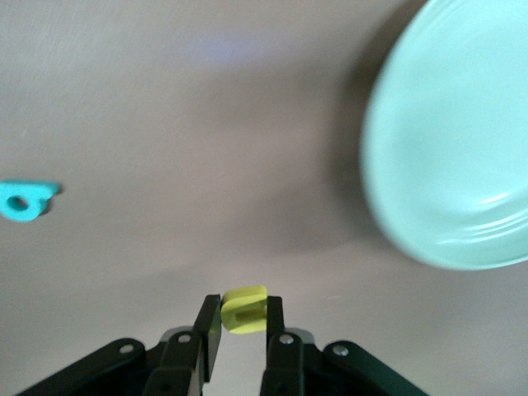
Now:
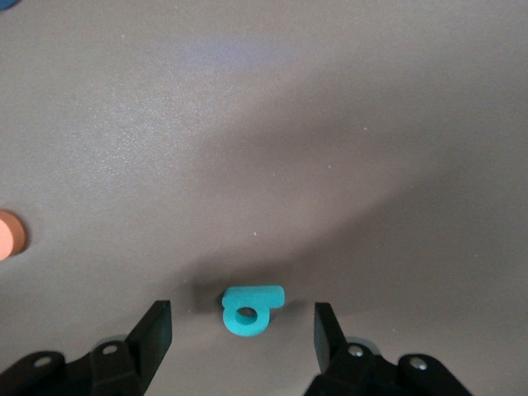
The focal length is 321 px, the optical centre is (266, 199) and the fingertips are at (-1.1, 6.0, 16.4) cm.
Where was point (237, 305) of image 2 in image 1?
[8, 193]
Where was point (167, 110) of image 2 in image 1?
out of view
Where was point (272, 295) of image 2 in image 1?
[41, 189]
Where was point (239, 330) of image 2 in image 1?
[12, 215]
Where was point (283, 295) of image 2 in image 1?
[52, 190]
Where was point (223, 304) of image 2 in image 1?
out of view
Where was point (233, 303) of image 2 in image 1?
[5, 191]
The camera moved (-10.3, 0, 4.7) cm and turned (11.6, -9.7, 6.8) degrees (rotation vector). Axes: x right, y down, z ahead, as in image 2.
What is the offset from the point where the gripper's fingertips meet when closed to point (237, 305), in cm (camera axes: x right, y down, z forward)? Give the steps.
In image 1: (8, 193)
Lens distortion: small
Without the rotation = (8, 193) rotated by (-11.6, 9.7, -6.8) degrees = (87, 281)
Shift in x = 87 - 237 = -150 px
Pixels from centre = 87 - 266 = -179 px
Depth = (focal length * move right - pixels from centre * move ahead) / shift = (321 * (-10.3) - (-179) * 4.7) / (-150) = (-3306.3 - (-841.3)) / (-150) = -2465 / (-150) = 16.4 cm
Right of the camera = (x - centre x) * depth / focal length = (237 - 266) * 16.4 / 321 = -1.5 cm
Down from the camera = (y - centre y) * depth / focal length = (305 - 199) * 16.4 / 321 = 5.4 cm
From the fingertips = (right, down, depth) - fingertips = (-1.5, 5.4, 16.4) - (-1.1, 6.0, 16.4) = (-0.4, -0.6, 0.0) cm
Would the fingertips close on that exact spot? yes
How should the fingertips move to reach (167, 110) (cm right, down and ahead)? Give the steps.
In image 1: out of view, so can't triangulate
Depth by eye: about 15.1 cm
Right of the camera = (x - centre x) * depth / focal length = (167 - 266) * 15.1 / 321 = -4.7 cm
Down from the camera = (y - centre y) * depth / focal length = (110 - 199) * 15.1 / 321 = -4.2 cm
From the fingertips = (right, down, depth) - fingertips = (-4.7, -4.2, 15.1) - (-1.1, 6.0, 16.4) = (-3.6, -10.2, -1.3) cm
Would the fingertips close on that exact spot? no
